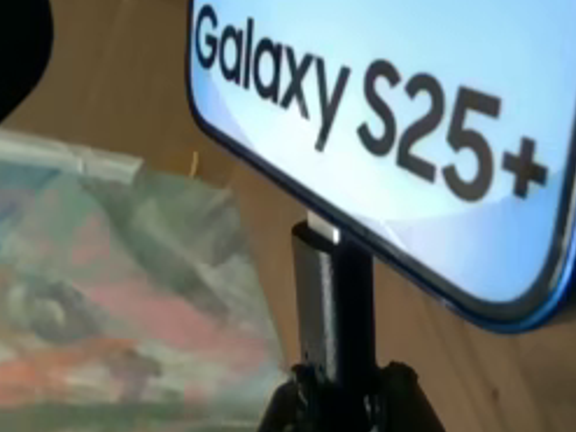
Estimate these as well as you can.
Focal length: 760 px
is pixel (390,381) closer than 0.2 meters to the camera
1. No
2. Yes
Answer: 2
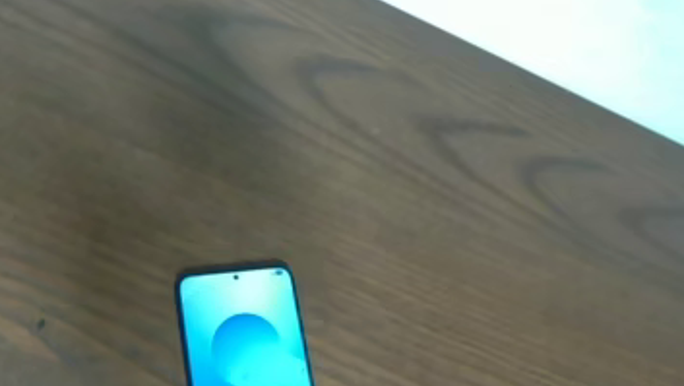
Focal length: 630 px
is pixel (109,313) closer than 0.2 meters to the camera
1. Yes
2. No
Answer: 2
